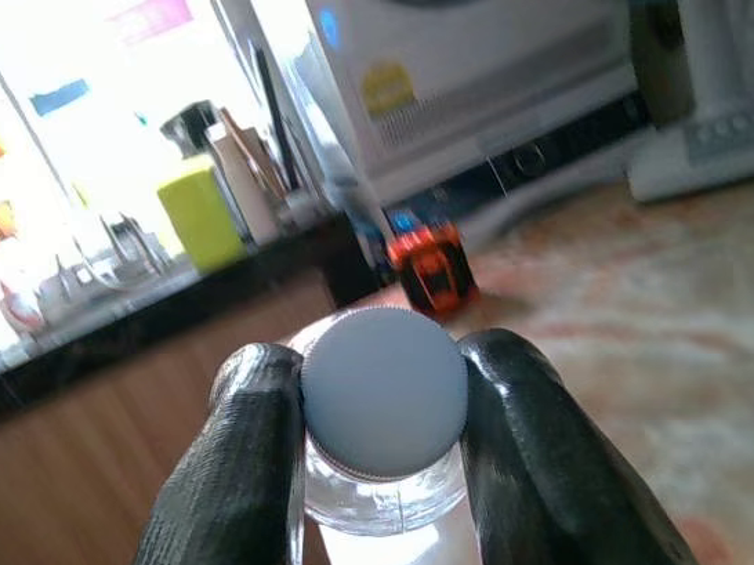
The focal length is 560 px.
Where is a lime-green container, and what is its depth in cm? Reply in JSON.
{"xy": [192, 200], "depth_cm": 111.3}
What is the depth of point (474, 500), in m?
0.087
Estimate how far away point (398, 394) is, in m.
0.090
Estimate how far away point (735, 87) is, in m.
0.714
